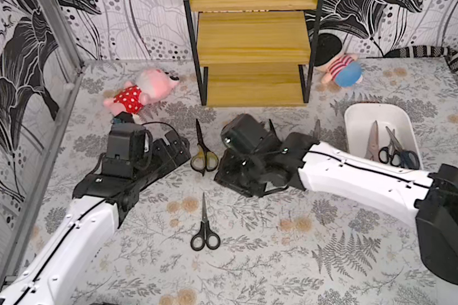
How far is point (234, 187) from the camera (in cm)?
76.4
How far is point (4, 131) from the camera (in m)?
0.92
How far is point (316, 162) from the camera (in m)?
0.59
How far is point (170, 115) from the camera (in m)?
1.11
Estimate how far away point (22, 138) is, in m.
1.00
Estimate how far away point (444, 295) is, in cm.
58.3
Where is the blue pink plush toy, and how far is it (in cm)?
(345, 71), 113.8 cm
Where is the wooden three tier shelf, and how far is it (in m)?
(252, 17), 1.134 m
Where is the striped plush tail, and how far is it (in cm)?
(454, 57), 123.4 cm
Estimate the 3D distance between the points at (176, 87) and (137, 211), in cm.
36.5
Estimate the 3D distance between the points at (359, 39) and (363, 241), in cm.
59.9
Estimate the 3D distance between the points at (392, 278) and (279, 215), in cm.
26.6
